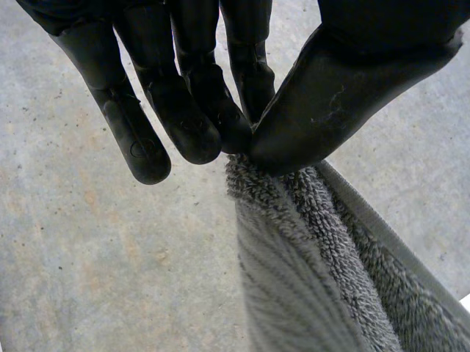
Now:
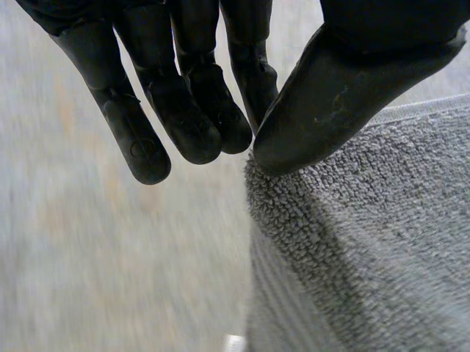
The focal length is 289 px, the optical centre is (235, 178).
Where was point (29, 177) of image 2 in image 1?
[70, 251]
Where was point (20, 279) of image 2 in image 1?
[73, 329]
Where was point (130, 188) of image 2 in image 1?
[144, 249]
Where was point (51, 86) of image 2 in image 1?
[78, 177]
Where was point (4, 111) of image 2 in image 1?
[46, 202]
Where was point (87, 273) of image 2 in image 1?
[120, 318]
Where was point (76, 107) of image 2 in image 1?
[97, 191]
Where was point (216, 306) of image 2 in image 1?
[218, 334]
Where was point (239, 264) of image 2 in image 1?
[234, 298]
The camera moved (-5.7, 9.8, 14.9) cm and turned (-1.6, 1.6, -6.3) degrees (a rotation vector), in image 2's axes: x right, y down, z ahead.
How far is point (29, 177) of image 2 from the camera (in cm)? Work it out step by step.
Same point in image 1: (70, 251)
Lens distortion: small
Without the rotation = (70, 251) rotated by (1.6, -1.6, 6.3) degrees = (53, 225)
Parallax in y = 225 - 177 = 48 px
Pixels from centre = 225 - 178 = 47 px
Depth = (focal length * move down - pixels from centre * move ahead) / parallax = (289 * 9.8 - 47 * 14.9) / 48 = (2832.2 - 700.3) / 48 = 2131.9 / 48 = 44.4 cm
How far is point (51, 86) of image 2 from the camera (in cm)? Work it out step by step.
Same point in image 1: (78, 177)
Lens distortion: small
Without the rotation = (78, 177) rotated by (1.6, -1.6, 6.3) degrees = (69, 151)
Parallax in y = 151 - 86 = 65 px
Pixels from centre = 151 - 178 = -27 px
Depth = (focal length * move down - pixels from centre * move ahead) / parallax = (289 * 9.8 - (-27) * 14.9) / 65 = (2832.2 - (-402.3)) / 65 = 3234.5 / 65 = 49.8 cm
